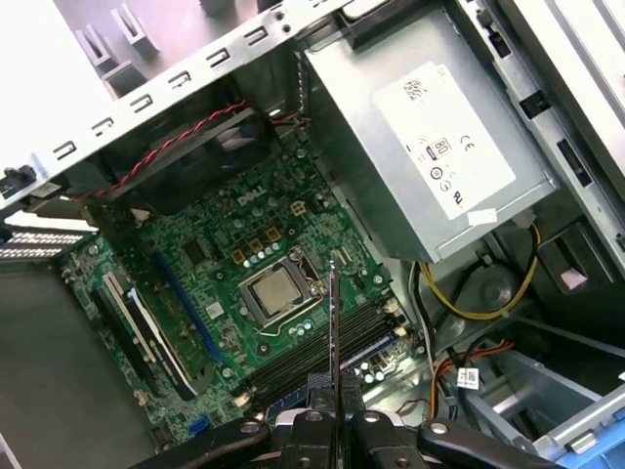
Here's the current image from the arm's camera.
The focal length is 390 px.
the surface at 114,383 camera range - 13.0 inches
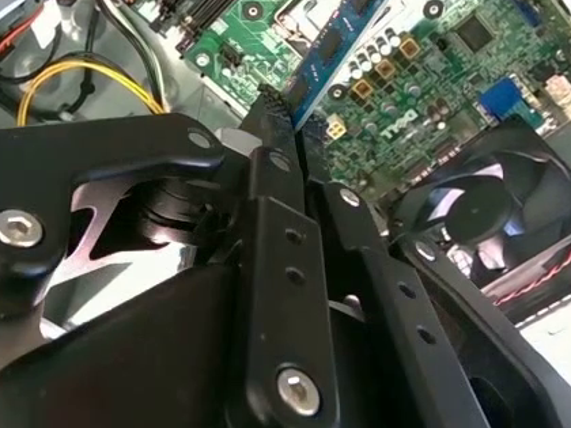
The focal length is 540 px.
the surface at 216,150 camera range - 4.5 inches
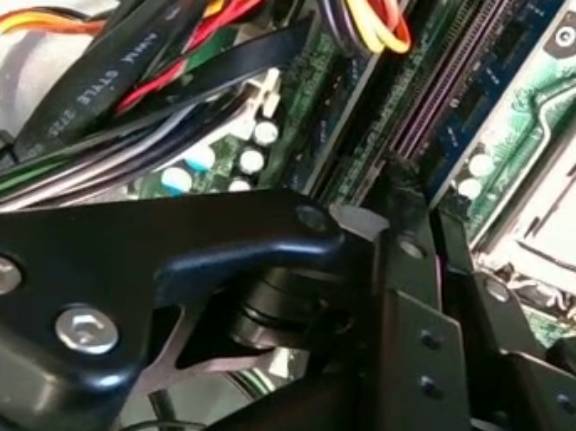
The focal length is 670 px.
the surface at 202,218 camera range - 4.0 inches
